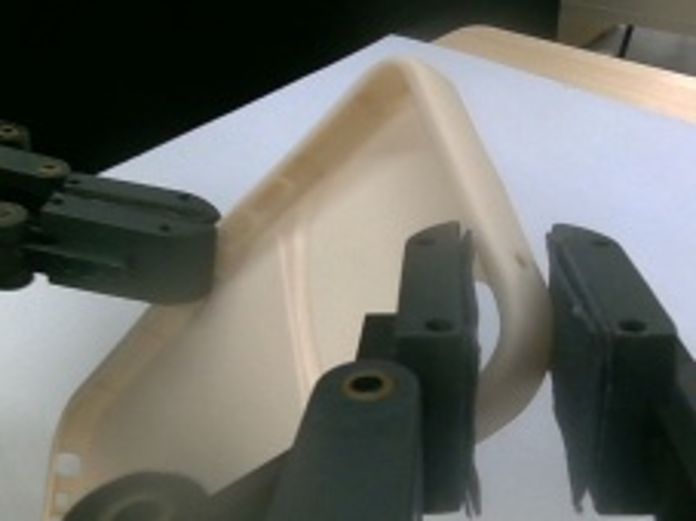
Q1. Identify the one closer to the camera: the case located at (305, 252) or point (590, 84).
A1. case located at (305, 252)

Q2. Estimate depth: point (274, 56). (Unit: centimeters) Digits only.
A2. 104.0

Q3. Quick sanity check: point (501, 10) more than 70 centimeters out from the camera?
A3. yes

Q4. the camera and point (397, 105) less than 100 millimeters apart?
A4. no

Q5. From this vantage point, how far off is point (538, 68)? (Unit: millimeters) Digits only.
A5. 548

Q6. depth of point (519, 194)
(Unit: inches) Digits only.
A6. 14.9

